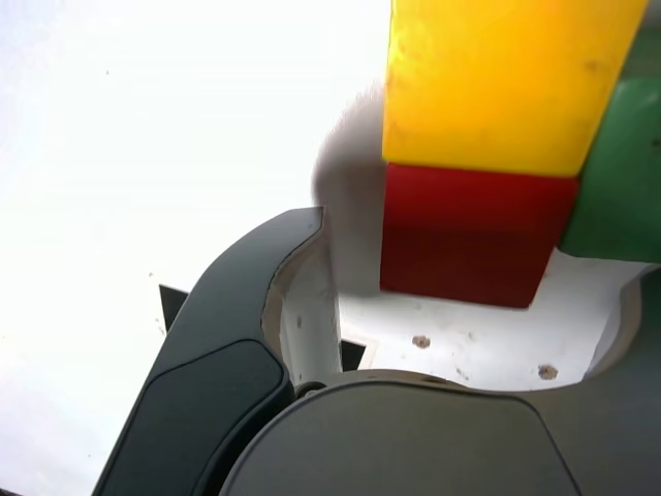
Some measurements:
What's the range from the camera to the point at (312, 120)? around 13.0 cm
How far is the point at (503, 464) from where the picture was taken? around 5.0 cm
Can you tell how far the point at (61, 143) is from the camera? around 16.0 cm
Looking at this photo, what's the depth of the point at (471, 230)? around 9.5 cm
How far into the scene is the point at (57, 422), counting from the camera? around 36.1 cm
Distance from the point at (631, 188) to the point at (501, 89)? around 3.4 cm
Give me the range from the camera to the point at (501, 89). around 7.5 cm
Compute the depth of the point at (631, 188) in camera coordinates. around 8.1 cm
